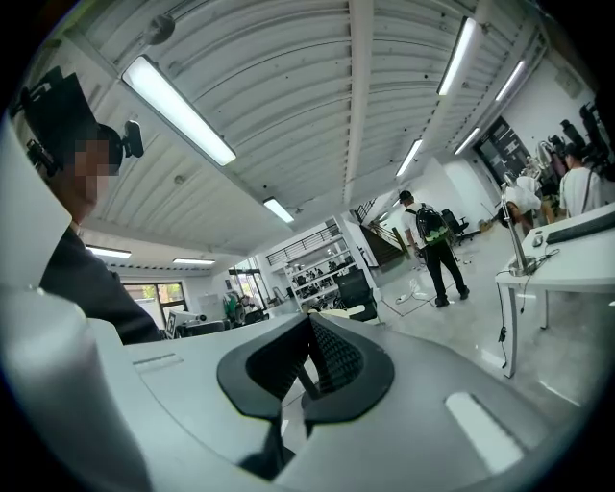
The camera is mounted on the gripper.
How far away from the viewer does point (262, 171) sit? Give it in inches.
Around 83.1 in.
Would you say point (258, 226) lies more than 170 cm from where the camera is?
Yes.
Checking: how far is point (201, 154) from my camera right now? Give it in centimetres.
The camera is 114.4 cm from point (201, 154).
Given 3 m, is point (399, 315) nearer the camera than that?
Yes.
